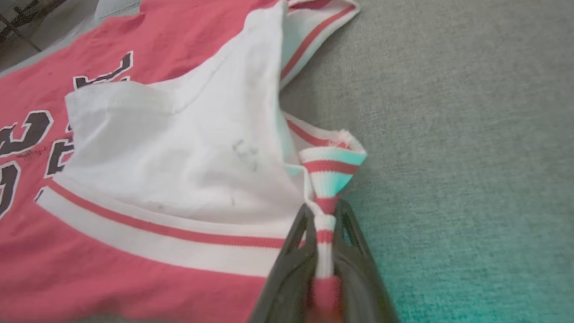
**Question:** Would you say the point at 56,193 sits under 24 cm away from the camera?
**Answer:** Yes

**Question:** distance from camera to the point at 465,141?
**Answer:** 10.5 cm

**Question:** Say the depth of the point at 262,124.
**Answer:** 12.0 cm

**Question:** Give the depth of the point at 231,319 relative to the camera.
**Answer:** 10.1 cm

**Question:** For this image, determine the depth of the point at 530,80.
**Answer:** 10.8 cm

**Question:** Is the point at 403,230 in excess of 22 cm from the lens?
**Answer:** No

